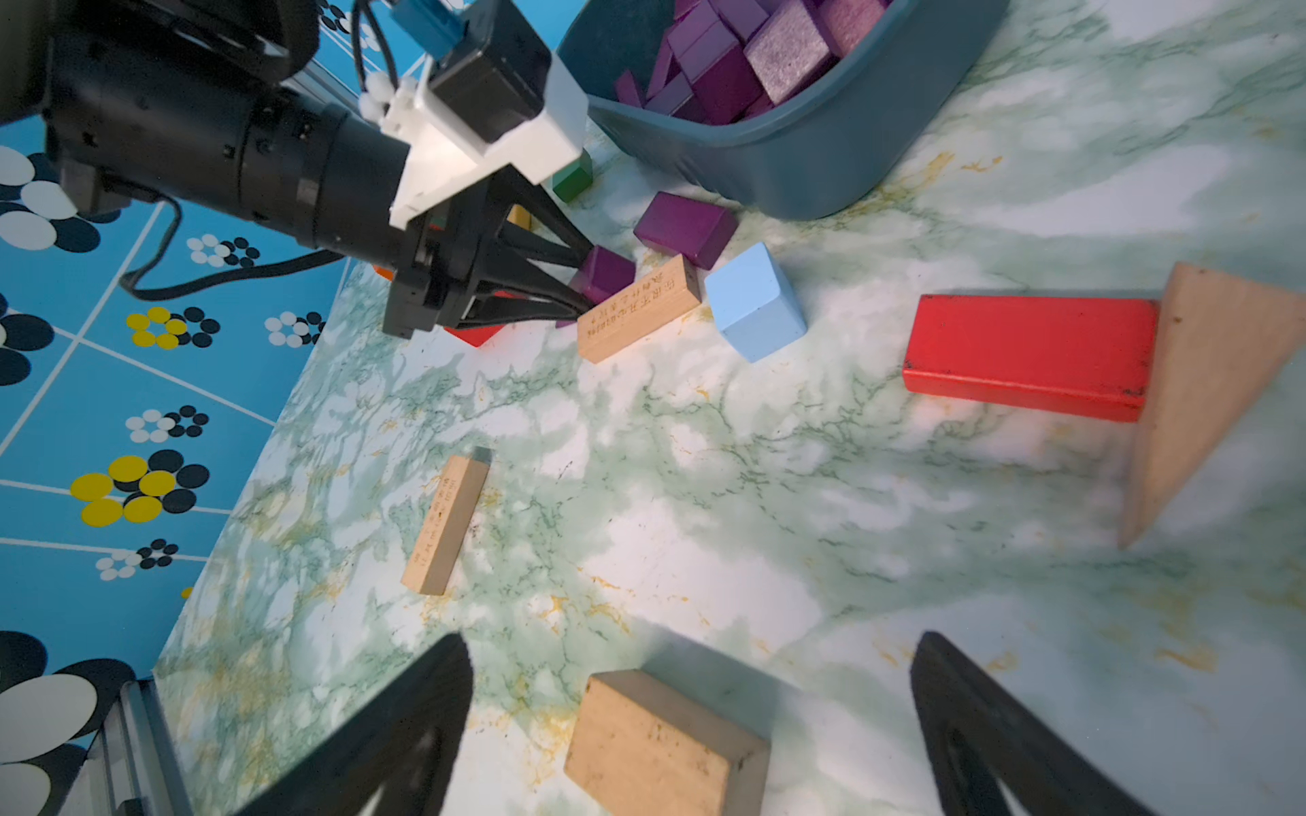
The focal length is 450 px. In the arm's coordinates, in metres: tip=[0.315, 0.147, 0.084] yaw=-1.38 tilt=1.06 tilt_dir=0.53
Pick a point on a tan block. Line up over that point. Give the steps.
Tan block: at (660, 757)
Spot straight below the gripper: (796, 662)
Error right in the picture ≈ -0.035 m
Error up in the picture ≈ -0.024 m
Picture right, in the arm's axes = (cos(yaw), sin(yaw)) = (cos(-1.38), sin(-1.38)) = (0.190, -0.982)
Picture up, in the arm's axes = (-sin(yaw), cos(yaw)) = (0.982, 0.190)
Move = error right × picture right + error up × picture up = -0.035 × (0.190, -0.982) + (-0.024) × (0.982, 0.190) = (-0.030, 0.030) m
Target = tip + move = (0.315, 0.147) + (-0.030, 0.030) = (0.285, 0.177) m
Length of the move = √((-0.030)² + 0.030²) = 0.042 m
Already lined up (within 0.02 m)? 0.042 ≥ 0.02, so no
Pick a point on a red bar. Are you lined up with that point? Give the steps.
Red bar: at (1058, 355)
Spot straight below the gripper: (796, 662)
Error right in the picture ≈ 0.092 m
Error up in the picture ≈ 0.074 m
Picture right, in the arm's axes = (cos(yaw), sin(yaw)) = (cos(-1.38), sin(-1.38)) = (0.190, -0.982)
Picture up, in the arm's axes = (-sin(yaw), cos(yaw)) = (0.982, 0.190)
Move = error right × picture right + error up × picture up = 0.092 × (0.190, -0.982) + 0.074 × (0.982, 0.190) = (0.090, -0.076) m
Target = tip + move = (0.315, 0.147) + (0.090, -0.076) = (0.405, 0.071) m
Length of the move = √(0.090² + (-0.076)²) = 0.118 m
Lined up (within 0.02 m)? 0.118 ≥ 0.02, so no
